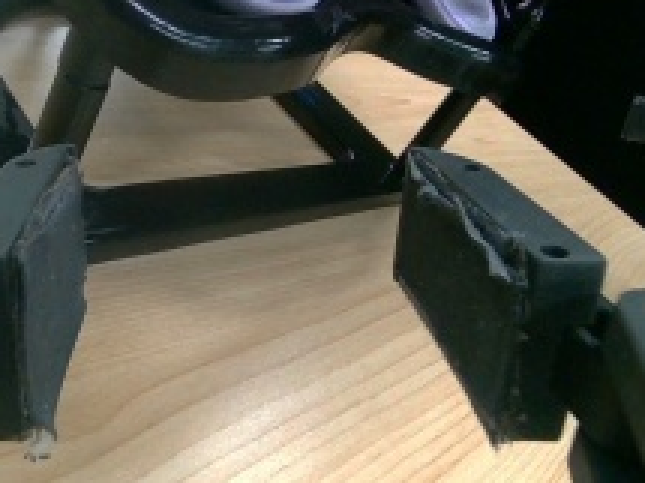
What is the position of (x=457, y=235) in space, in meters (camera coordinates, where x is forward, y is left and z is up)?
(0.097, -0.018, 0.001)

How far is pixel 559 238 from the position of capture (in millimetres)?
86

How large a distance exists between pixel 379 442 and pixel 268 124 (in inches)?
8.05

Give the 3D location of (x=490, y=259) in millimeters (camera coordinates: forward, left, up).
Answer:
(88, -21, -2)

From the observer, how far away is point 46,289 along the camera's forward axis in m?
0.083

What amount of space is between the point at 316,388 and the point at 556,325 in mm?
178

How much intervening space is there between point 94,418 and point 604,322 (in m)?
0.153

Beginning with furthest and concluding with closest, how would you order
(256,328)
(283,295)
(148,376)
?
(283,295) → (256,328) → (148,376)

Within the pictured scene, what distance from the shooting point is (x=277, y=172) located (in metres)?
0.328

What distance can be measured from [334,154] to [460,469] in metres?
0.195

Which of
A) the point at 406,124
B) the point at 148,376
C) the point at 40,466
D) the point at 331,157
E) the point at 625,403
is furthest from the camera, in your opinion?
the point at 406,124

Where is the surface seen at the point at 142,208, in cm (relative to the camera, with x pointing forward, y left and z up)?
(25.2, 7.2, 1.3)

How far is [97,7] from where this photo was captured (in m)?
0.159

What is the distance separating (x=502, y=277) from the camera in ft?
0.282

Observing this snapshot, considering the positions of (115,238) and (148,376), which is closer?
(148,376)

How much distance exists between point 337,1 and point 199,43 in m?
0.075

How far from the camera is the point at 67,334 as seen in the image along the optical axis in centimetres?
9.4

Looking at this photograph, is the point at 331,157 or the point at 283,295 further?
the point at 331,157

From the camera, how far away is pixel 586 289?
0.083 meters

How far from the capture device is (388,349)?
11.65 inches

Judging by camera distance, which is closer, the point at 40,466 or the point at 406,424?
the point at 40,466

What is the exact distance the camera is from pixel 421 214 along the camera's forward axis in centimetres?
10.8
